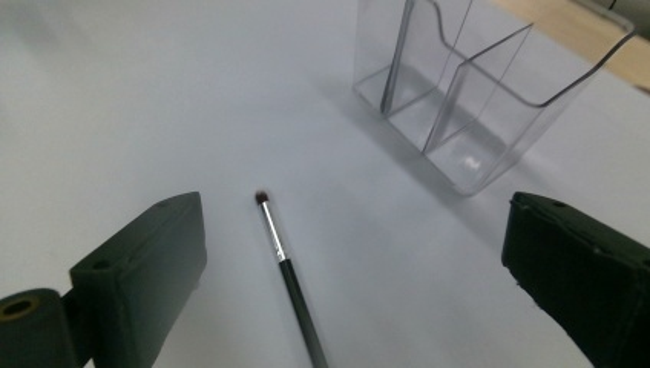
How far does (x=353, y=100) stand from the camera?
0.262m

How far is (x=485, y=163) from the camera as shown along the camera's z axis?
18.8 centimetres

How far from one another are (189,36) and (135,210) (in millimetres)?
177

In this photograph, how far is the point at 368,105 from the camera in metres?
0.259

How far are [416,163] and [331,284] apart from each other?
0.102m

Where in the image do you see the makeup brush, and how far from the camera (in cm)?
[288,272], 18.9 cm

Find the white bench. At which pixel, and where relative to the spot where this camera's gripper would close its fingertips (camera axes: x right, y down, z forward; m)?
(115, 100), offset (-0.176, -0.073, 0.153)

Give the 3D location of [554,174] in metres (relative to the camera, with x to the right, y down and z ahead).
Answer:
(0.156, -0.006, 0.225)

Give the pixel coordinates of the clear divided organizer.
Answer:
(477, 92)

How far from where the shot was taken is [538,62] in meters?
0.186

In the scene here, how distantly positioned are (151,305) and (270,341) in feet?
0.417

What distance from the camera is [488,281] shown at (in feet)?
0.624

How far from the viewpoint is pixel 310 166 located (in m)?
0.232

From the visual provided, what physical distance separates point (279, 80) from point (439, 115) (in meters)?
0.138

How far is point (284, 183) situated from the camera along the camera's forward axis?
8.85 inches

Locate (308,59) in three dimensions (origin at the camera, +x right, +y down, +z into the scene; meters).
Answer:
(-0.014, -0.107, 0.287)

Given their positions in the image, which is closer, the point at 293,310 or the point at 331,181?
the point at 293,310

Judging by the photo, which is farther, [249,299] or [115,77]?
[115,77]

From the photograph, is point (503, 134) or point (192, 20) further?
point (192, 20)

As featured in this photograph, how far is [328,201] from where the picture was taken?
0.713 ft
